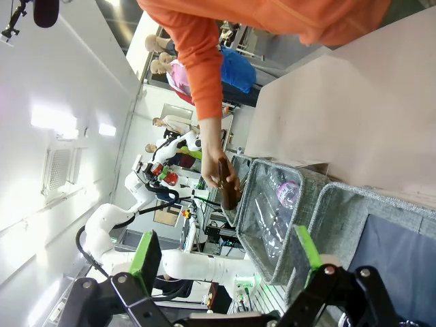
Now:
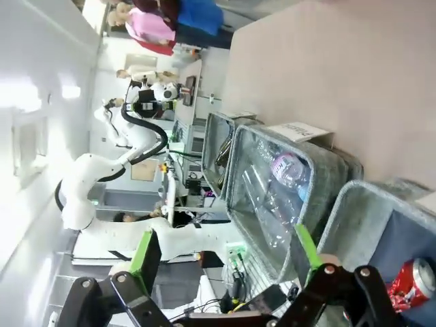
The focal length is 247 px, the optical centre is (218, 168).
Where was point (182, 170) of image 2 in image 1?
[204, 217]
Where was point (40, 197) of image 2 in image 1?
[61, 221]
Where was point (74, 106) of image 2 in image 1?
[108, 144]
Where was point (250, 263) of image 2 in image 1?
[255, 299]
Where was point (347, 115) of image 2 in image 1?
[338, 148]
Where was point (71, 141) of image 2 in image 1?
[100, 177]
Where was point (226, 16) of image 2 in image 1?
[258, 75]
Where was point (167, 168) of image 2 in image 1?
[190, 214]
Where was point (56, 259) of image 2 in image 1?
[66, 282]
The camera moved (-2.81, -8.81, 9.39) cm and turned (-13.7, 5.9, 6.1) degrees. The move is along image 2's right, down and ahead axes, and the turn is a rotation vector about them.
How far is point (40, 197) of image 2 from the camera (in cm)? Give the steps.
Match in image 1: (61, 221)
Lens distortion: too large to triangulate
Depth ≈ 266.6 cm
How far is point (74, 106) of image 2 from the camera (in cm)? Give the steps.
Match in image 1: (108, 144)
Lens distortion: too large to triangulate
Depth ≈ 393.2 cm
